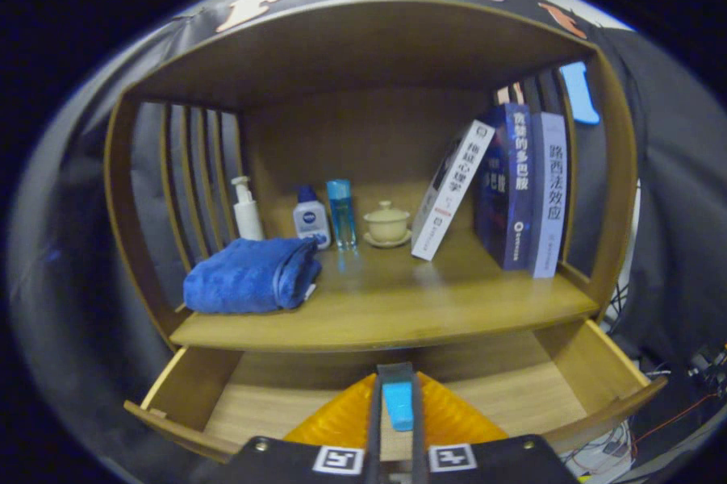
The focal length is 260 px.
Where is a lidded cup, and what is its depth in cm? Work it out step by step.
Pixel: (386, 223)
Opposite edges: (365, 224), (407, 224)
Size in pixels = 407 - 365 = 42 px
True size: about 7.1 cm
Distance from the camera = focal length * true size / size in pixels = 260 * 7.1 / 42 = 44.0 cm
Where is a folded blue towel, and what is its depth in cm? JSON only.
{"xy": [252, 275], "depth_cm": 26.6}
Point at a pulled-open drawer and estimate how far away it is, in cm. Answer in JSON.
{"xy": [595, 364], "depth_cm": 22.0}
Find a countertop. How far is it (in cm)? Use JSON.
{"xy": [401, 307], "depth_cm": 28.2}
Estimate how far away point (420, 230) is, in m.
0.39
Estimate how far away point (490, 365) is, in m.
0.32
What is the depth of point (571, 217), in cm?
28.5
